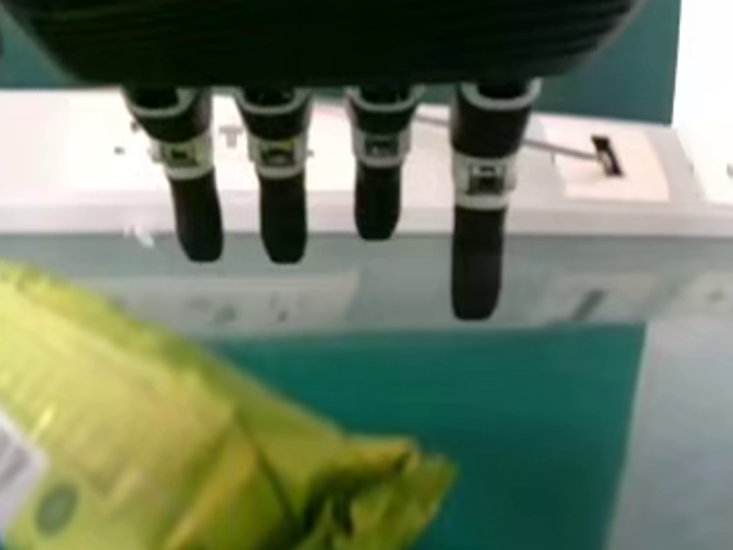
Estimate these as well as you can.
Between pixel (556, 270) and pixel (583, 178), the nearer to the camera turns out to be pixel (556, 270).
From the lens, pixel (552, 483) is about 201 millimetres away.
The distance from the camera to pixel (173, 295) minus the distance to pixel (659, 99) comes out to -384 millimetres.
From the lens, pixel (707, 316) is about 369 millimetres away.
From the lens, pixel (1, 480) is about 109 millimetres away.
